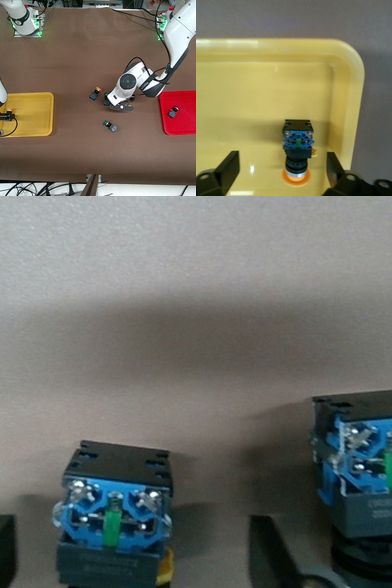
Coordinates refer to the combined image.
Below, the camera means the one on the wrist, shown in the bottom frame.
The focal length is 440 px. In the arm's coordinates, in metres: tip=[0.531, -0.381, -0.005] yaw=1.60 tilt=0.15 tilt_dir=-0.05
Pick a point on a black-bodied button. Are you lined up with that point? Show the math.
Black-bodied button: at (113, 522)
Where the gripper would land: (132, 529)
Error right in the image ≈ -0.003 m
Error up in the image ≈ 0.018 m
Image right, in the arm's axes = (cos(yaw), sin(yaw)) = (cos(1.60), sin(1.60)) = (-0.029, 1.000)
Image up, in the arm's axes = (-sin(yaw), cos(yaw)) = (-1.000, -0.029)
Move = error right * image right + error up * image up = -0.003 * (-0.029, 1.000) + 0.018 * (-1.000, -0.029) = (-0.018, -0.004) m
New position = tip + move = (0.531, -0.381) + (-0.018, -0.004) = (0.513, -0.385) m
Length of the move = sqrt((-0.018)^2 + (-0.004)^2) = 0.018 m
Lined up (within 0.02 m)? 0.018 < 0.02, so yes
